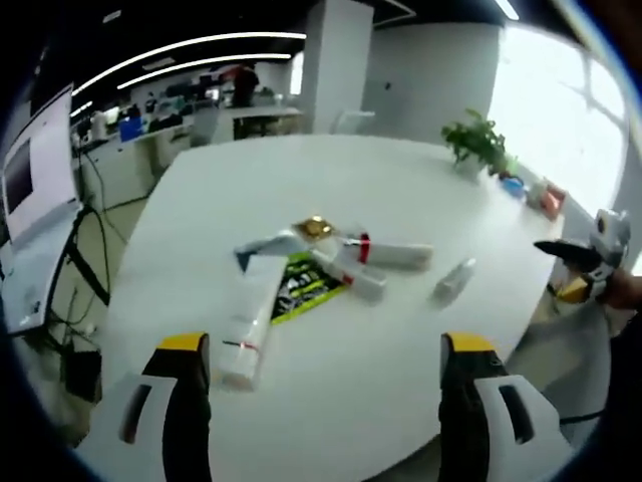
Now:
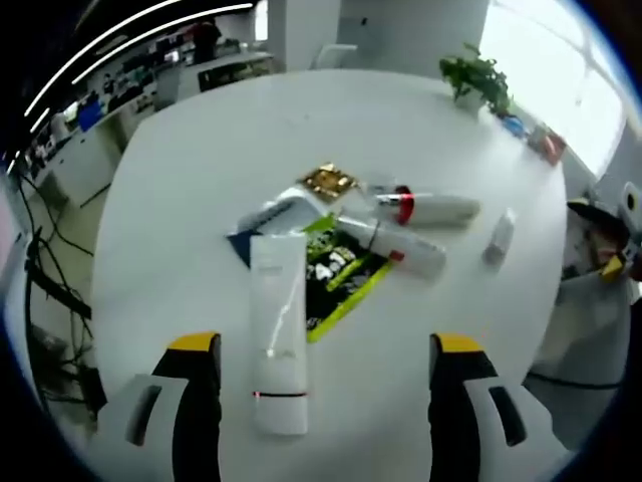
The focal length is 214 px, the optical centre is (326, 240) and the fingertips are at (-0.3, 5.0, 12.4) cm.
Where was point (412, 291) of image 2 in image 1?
[355, 308]
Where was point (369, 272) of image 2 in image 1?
[327, 290]
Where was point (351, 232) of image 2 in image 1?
[318, 261]
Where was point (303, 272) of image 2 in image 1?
[279, 284]
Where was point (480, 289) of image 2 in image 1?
[422, 316]
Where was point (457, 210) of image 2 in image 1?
[410, 254]
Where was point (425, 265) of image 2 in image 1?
[366, 289]
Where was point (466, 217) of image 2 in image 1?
[420, 260]
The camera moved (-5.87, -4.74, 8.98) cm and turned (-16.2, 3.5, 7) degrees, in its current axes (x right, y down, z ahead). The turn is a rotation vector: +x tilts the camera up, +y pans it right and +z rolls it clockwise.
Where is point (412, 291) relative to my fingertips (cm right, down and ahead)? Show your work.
In image 1: (355, 308)
Lens distortion: too large to triangulate
Depth ≈ 20.5 cm
Right of the camera ≈ 9.0 cm
Down from the camera ≈ 5.4 cm
Offset = (right, down, depth) − fingertips = (9.0, 5.4, 20.5) − (-0.3, 5.0, 12.4) = (9.3, 0.4, 8.1) cm
Between the fingers? no
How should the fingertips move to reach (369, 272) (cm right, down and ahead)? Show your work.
In image 1: (327, 290)
Lens distortion: small
Without the rotation = (327, 290) rotated by (16.2, -3.5, -7) degrees = (316, 229)
Parallax in x = 316 − 369 = -53 px
Pixels from centre = 316 − 326 = -10 px
Depth = (focal length × move right − pixels from centre × move ahead) ÷ parallax = (214 × (-5.87) − (-10) × 8.98) ÷ (-53) = (-1256.18 − (-89.8)) ÷ (-53) = -1166.38 ÷ (-53) = 22.0 cm
Right of the camera ≈ 4.6 cm
Down from the camera ≈ 3.4 cm
Offset = (right, down, depth) − fingertips = (4.6, 3.4, 22.0) − (-0.3, 5.0, 12.4) = (4.9, -1.6, 9.6) cm
Between the fingers? no
